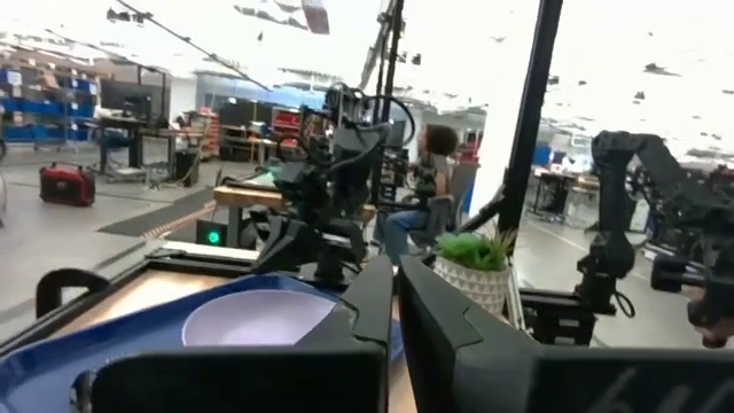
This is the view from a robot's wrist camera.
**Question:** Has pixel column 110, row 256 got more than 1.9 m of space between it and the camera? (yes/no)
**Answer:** yes

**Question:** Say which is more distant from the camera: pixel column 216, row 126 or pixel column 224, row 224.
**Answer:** pixel column 216, row 126

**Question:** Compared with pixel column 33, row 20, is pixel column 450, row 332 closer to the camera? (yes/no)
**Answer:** yes

